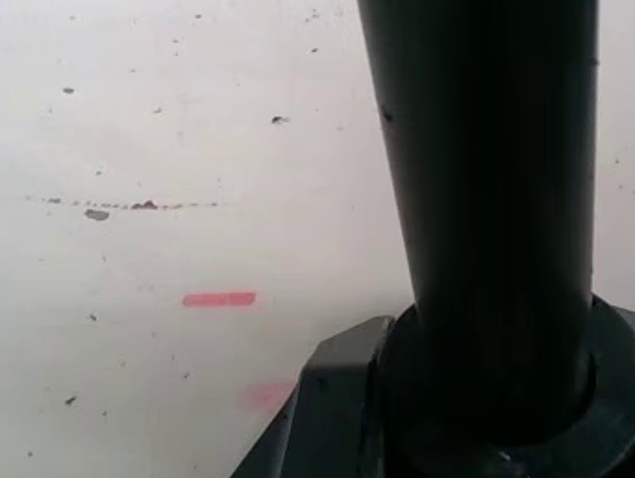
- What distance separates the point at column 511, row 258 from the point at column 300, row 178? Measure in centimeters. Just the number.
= 8
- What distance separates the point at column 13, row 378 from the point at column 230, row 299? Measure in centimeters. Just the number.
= 3
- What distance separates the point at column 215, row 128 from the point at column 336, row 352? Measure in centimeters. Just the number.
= 7
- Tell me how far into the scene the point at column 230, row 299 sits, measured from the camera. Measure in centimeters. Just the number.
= 11
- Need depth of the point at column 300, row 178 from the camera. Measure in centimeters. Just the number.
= 13
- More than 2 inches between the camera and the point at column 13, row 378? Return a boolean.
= True
